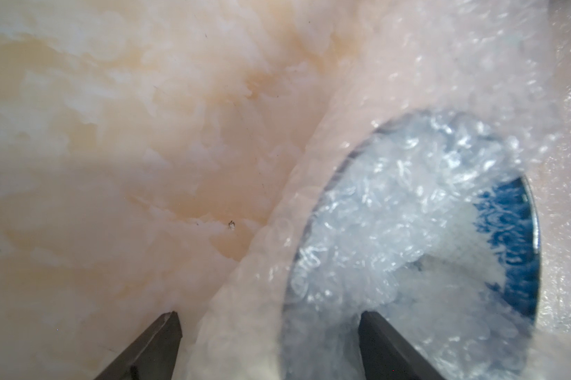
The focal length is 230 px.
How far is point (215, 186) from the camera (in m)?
0.102
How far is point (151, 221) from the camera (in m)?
0.094
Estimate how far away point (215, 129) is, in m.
0.102
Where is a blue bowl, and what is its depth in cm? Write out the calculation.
Position in the image: (515, 231)
Edge pixels: (496, 187), (533, 320)
Apparent size = √((533 - 496)² + (320 - 187)²) = 138 px
True size ≈ 5.3 cm
Distance from the camera = focal length · true size / apparent size = 230 · 5.3 / 138 = 8.8 cm
